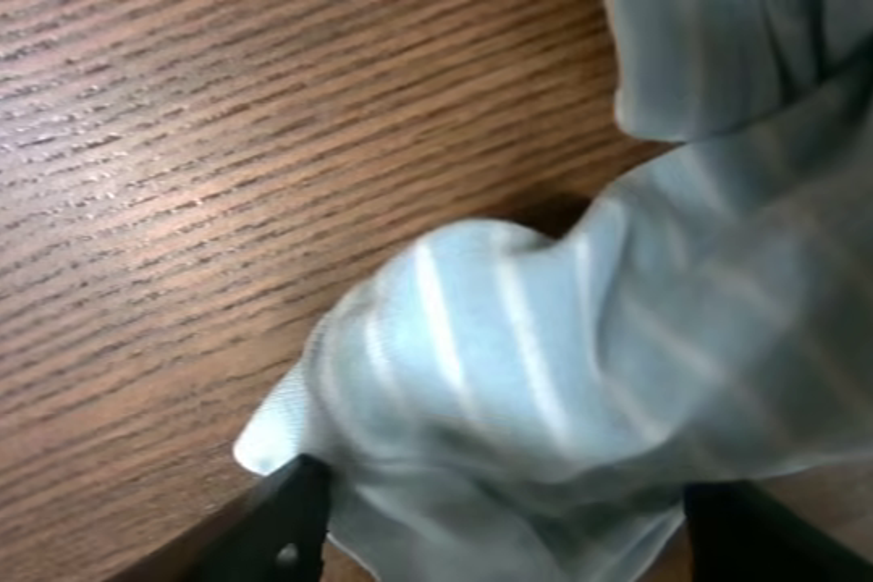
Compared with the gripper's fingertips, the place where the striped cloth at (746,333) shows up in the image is higher.
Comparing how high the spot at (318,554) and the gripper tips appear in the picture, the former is lower.
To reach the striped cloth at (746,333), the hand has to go right.
